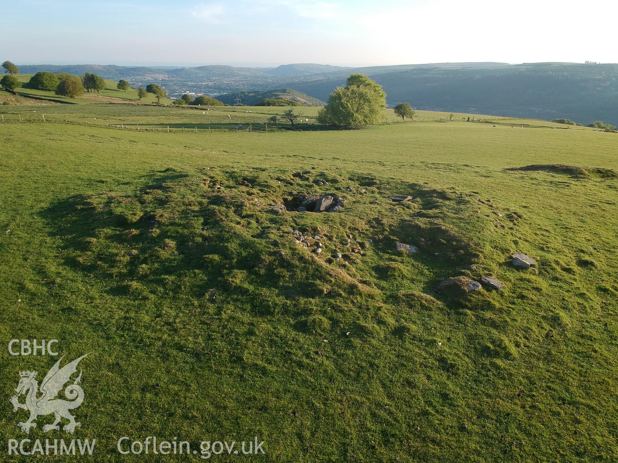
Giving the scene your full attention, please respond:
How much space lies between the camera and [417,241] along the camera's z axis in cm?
1388

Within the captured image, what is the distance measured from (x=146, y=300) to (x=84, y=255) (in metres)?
3.66

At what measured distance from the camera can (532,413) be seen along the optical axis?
7.04m

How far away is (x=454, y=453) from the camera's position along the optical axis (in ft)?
20.3

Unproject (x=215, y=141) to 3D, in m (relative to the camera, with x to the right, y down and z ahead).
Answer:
(-12.32, -11.94, 43.16)

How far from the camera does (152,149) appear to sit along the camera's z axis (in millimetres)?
28391

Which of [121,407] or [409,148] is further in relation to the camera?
[409,148]

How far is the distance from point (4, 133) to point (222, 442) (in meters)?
33.2

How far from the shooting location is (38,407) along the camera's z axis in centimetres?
657

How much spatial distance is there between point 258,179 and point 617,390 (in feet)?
54.6

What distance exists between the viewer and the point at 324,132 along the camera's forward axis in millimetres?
58938

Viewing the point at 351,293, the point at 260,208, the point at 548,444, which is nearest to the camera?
the point at 548,444

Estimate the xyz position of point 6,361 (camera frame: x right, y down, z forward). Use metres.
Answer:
(-6.82, 2.94, 7.35)

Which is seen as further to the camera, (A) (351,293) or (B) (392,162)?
(B) (392,162)

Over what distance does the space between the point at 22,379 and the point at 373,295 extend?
9.00m

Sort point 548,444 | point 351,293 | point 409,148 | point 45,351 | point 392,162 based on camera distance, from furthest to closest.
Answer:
1. point 409,148
2. point 392,162
3. point 351,293
4. point 45,351
5. point 548,444

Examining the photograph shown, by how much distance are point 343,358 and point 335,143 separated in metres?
40.1

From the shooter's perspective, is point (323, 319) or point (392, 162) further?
point (392, 162)

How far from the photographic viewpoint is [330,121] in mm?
66938

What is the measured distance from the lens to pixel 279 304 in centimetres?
977

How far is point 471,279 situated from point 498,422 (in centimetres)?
541

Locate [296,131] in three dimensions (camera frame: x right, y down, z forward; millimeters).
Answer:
(-2362, -18690, 60656)

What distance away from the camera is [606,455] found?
6266 mm
